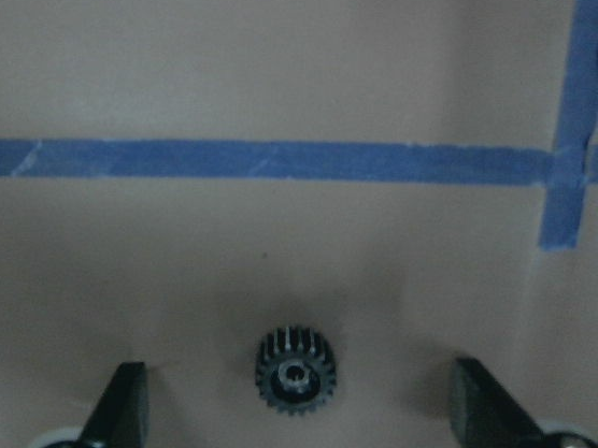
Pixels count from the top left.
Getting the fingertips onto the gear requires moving 0.002 m left, 0.014 m up and 0.024 m back.
